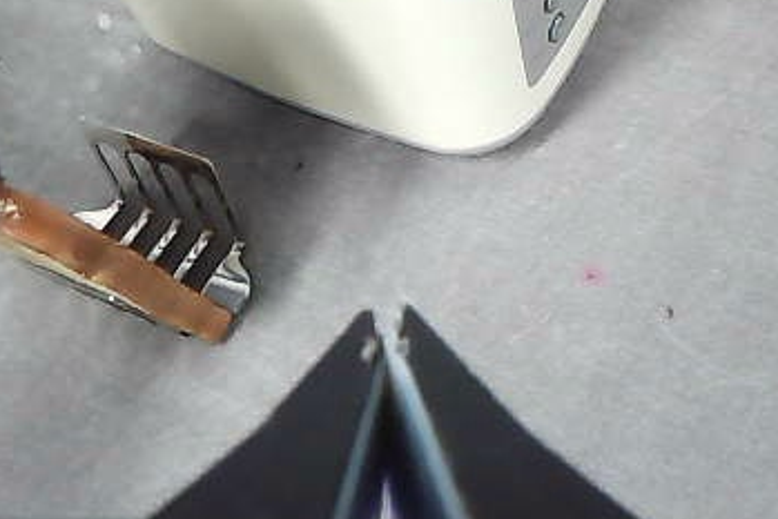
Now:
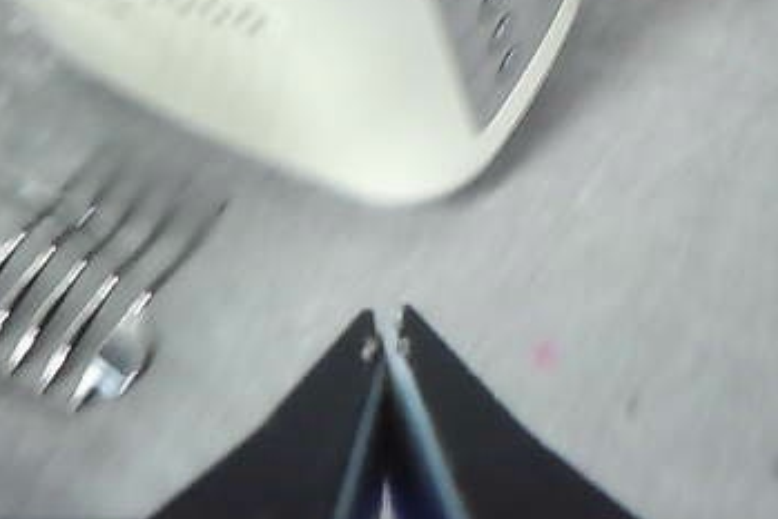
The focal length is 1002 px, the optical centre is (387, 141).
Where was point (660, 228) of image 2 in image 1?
[686, 170]
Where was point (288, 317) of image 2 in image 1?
[363, 254]
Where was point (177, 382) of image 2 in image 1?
[266, 310]
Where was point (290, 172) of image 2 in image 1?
[359, 136]
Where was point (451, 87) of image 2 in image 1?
[512, 38]
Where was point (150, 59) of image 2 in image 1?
[249, 26]
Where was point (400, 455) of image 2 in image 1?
on the gripper
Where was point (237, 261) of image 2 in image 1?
[315, 210]
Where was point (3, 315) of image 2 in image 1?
hidden
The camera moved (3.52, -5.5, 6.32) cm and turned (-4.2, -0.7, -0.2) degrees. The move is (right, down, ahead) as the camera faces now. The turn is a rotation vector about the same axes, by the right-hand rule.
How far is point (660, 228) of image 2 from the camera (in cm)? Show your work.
Same point in image 1: (686, 170)
Lens distortion: small
With the camera's turn undone = (686, 170) rotated by (4.2, 0.7, 0.2) degrees = (700, 98)
Disparity in y = 98 - 228 = -130 px
Pixels from centre = 98 - 141 = -43 px
Depth = (focal length × move down - pixels from centre × move ahead) / disparity = (1002 × (-5.5) - (-43) × 6.32) / (-130) = (-5511 - (-271.76)) / (-130) = -5239.24 / (-130) = 40.3 cm
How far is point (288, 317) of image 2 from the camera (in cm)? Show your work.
Same point in image 1: (363, 254)
Lens distortion: small
With the camera's turn undone = (363, 254) rotated by (4.2, 0.7, 0.2) degrees = (375, 180)
Disparity in y = 180 - 317 = -137 px
Pixels from centre = 180 - 141 = 39 px
Depth = (focal length × move down - pixels from centre × move ahead) / disparity = (1002 × (-5.5) - 39 × 6.32) / (-137) = (-5511 - 246.48) / (-137) = -5757.48 / (-137) = 42.0 cm
